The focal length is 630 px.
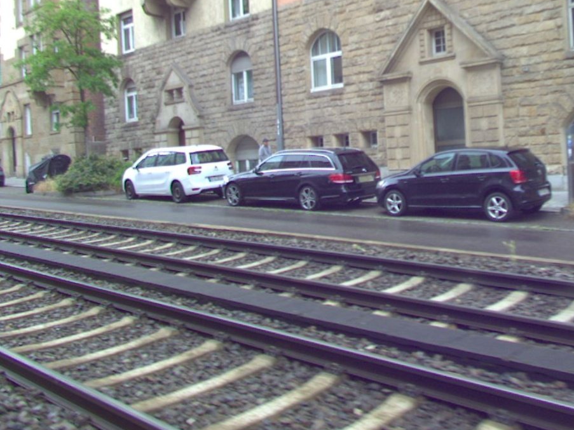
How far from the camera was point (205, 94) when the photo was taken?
2612cm

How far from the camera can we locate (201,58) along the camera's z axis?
85.6 ft

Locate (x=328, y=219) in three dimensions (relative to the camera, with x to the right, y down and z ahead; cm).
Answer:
(92, 9, 1369)

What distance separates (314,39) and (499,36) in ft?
23.9

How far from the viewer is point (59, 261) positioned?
908cm

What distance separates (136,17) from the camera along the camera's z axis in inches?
1161

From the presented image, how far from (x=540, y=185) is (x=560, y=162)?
13.8ft

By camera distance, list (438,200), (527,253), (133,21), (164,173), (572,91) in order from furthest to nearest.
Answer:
(133,21)
(164,173)
(572,91)
(438,200)
(527,253)

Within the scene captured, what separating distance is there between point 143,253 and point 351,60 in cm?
1271

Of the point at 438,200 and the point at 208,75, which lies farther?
the point at 208,75

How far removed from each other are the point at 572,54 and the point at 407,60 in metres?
5.09

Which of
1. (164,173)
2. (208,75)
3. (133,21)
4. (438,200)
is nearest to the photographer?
(438,200)

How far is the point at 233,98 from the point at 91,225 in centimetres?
1271

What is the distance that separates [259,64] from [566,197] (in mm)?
13007

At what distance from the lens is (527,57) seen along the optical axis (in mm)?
15734

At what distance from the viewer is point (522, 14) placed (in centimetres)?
1570

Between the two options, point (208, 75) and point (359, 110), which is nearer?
point (359, 110)

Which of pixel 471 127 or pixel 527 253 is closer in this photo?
pixel 527 253

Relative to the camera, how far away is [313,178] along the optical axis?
1527cm

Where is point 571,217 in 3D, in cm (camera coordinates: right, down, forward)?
(553, 7, 1187)

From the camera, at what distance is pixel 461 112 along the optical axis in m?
18.1

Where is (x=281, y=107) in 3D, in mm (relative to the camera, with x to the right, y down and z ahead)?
(-179, -3769, 22785)

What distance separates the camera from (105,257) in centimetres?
1003
